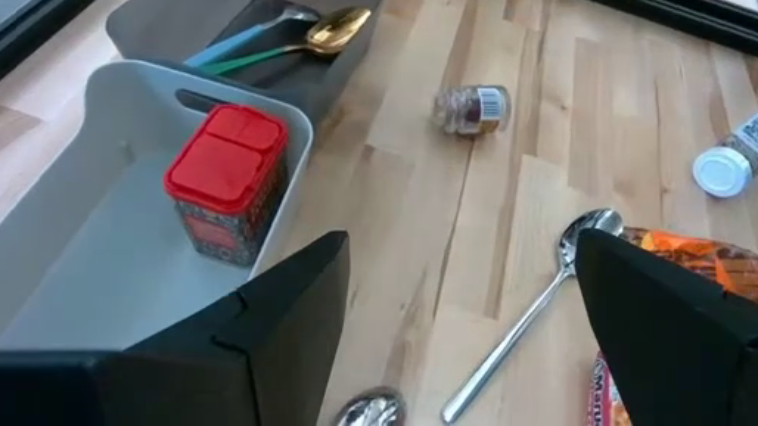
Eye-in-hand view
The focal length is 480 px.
Is a small leftward camera yaw a good way to centre the light grey bin at pixel (87, 273)?

Yes

Stitching this image onto the left end of a panorama, would the red-lidded container at pixel (226, 176) sit nearer the stitch line than the far edge?

No

Could the gripper sweep through the whole left half of the photo and hit the part of the light grey bin at pixel (87, 273)?

Yes

